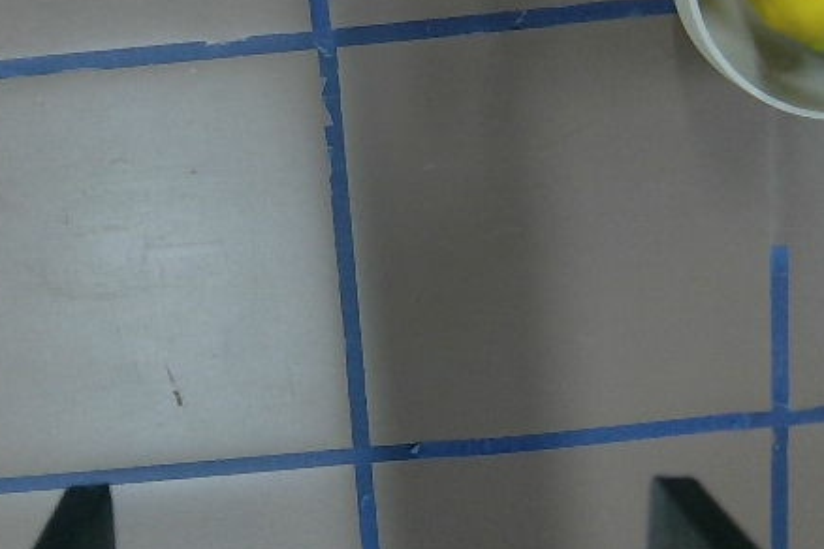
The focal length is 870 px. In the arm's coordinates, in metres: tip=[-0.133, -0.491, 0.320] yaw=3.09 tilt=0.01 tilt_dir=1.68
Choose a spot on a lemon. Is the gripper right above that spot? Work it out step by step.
Lemon: at (815, 8)
Spot straight below the gripper: (333, 217)
Offset right in the image: about 0.230 m
Offset up in the image: about 0.106 m
Image right, in the arm's axes = (cos(yaw), sin(yaw)) = (cos(3.09), sin(3.09)) = (-0.999, 0.052)
Image up, in the arm's axes = (-sin(yaw), cos(yaw)) = (-0.052, -0.999)
Move = offset right * image right + offset up * image up = 0.230 * (-0.999, 0.052) + 0.106 * (-0.052, -0.999) = (-0.235, -0.094) m
Goal = tip + move = (-0.133, -0.491) + (-0.235, -0.094) = (-0.368, -0.585) m
Length of the move = sqrt((-0.235)^2 + (-0.094)^2) = 0.253 m
Lined up (within 0.02 m)? 0.253 >= 0.02, so no
